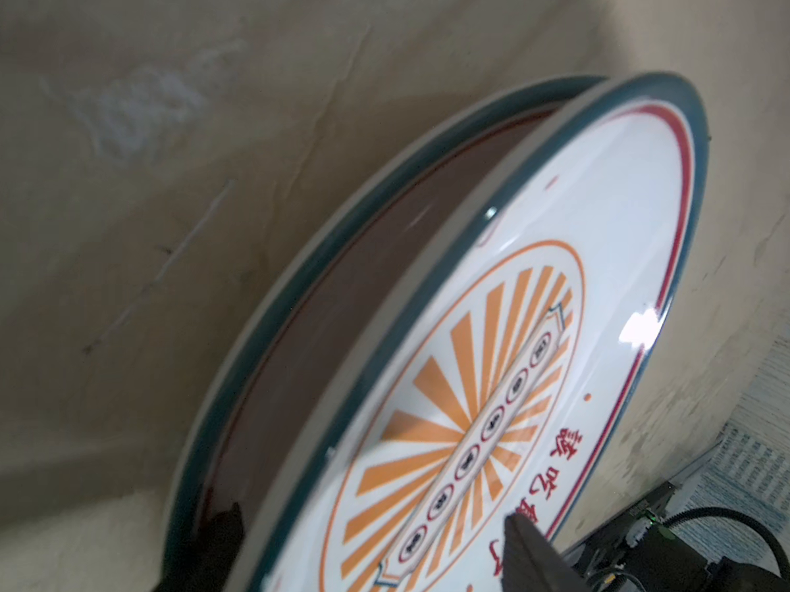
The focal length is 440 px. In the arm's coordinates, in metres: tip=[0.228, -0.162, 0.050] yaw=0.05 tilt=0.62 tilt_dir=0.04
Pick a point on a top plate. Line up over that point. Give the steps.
Top plate: at (517, 316)
Where the gripper would land: (348, 499)
Offset right in the picture ≈ 0.063 m
Offset up in the picture ≈ 0.022 m
Picture right, in the arm's axes = (cos(yaw), sin(yaw)) = (cos(0.05), sin(0.05)) = (0.999, 0.050)
Picture up, in the arm's axes = (-sin(yaw), cos(yaw)) = (-0.050, 0.999)
Move = offset right × picture right + offset up × picture up = 0.063 × (0.999, 0.050) + 0.022 × (-0.050, 0.999) = (0.062, 0.025) m
Target = tip + move = (0.228, -0.162) + (0.062, 0.025) = (0.290, -0.137) m
Length of the move = √(0.062² + 0.025²) = 0.067 m
Lined up before the move (within 0.02 m)? 0.067 ≥ 0.02, so no
